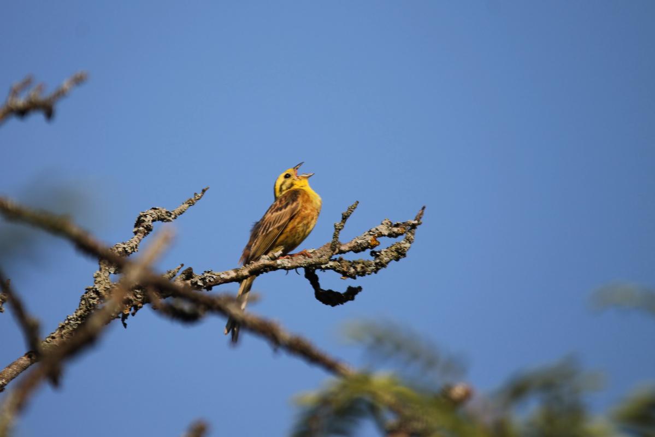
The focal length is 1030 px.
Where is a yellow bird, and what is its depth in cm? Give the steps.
Position in the image: (279, 226)
Edges: (225, 332), (309, 173)
Apparent size = √((309 - 225)² + (332 - 173)²) = 180 px
Actual size ≈ 17.1 cm
Distance from the camera = focal length × actual size / apparent size = 1030 × 17.1 / 180 = 97.8 cm
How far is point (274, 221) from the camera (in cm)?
96.3
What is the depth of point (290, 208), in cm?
98.4
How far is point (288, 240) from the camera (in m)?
0.965
